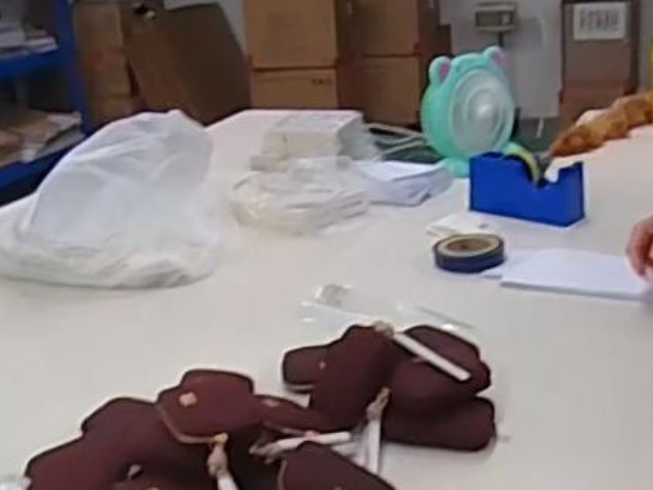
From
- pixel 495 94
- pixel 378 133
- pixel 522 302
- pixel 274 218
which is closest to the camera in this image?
pixel 522 302

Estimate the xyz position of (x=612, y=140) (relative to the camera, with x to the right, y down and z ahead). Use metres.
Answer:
(0.696, -0.253, 2.148)

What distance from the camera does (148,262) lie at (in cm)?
143.3

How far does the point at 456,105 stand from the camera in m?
2.044

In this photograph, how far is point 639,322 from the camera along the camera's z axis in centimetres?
119.3

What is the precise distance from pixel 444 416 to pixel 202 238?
669 millimetres

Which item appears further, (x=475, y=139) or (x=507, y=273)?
(x=475, y=139)

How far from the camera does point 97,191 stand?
1430 millimetres

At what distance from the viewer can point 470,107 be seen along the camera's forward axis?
6.735ft

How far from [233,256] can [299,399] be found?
19.67 inches

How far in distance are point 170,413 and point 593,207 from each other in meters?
1.065

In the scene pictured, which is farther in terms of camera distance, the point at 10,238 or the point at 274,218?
the point at 274,218

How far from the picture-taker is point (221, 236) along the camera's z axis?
4.889ft

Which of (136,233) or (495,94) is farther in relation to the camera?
(495,94)

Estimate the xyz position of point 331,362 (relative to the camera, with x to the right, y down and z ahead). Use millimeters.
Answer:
(6, 133, 999)

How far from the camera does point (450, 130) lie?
2052mm

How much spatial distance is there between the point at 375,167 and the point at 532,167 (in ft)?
1.089

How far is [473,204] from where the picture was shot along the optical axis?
1638 mm

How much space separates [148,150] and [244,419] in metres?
0.752

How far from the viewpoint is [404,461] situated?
2.956 ft

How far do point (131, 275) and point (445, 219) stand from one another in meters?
0.564

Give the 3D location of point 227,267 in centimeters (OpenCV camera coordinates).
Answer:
(-16.3, 3.7, 145.1)

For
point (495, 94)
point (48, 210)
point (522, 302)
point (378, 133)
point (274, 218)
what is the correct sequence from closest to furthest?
point (522, 302) < point (48, 210) < point (274, 218) < point (495, 94) < point (378, 133)
